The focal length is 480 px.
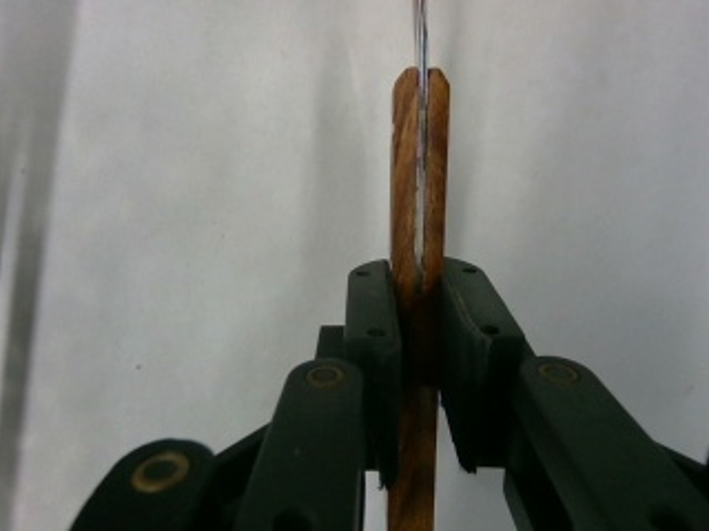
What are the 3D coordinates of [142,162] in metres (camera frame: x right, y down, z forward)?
(-0.056, -0.028, 0.130)

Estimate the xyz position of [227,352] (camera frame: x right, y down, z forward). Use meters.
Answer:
(-0.035, 0.024, 0.133)

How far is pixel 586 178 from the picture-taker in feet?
0.400

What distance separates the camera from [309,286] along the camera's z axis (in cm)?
13.0

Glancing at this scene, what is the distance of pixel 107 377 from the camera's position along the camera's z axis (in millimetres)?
137

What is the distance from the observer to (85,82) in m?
0.130

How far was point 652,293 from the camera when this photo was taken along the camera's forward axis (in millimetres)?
123

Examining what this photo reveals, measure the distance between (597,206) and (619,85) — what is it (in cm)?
3.1

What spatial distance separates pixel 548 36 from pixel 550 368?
0.301 feet

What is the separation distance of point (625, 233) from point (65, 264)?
5.94 inches

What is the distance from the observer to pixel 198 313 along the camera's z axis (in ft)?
0.437

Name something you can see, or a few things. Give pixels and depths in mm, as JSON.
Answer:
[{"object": "wooden handle", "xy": [419, 167], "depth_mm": 79}]

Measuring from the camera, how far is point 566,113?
121mm

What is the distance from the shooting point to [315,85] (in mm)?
125

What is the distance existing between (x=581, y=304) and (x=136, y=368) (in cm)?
12.3
